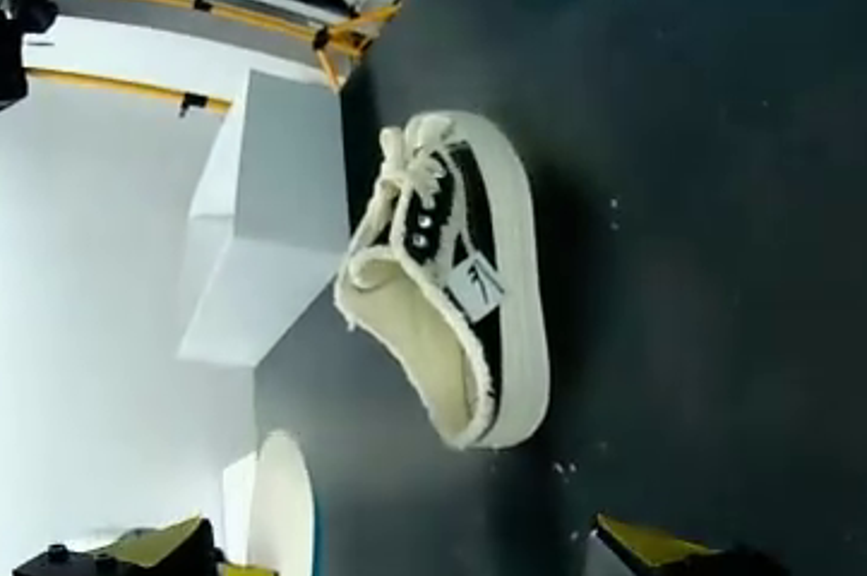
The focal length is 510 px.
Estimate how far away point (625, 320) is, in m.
0.267
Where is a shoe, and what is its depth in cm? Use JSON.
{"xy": [440, 272], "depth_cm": 29.1}
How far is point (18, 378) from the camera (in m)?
1.256
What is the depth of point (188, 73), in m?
1.791
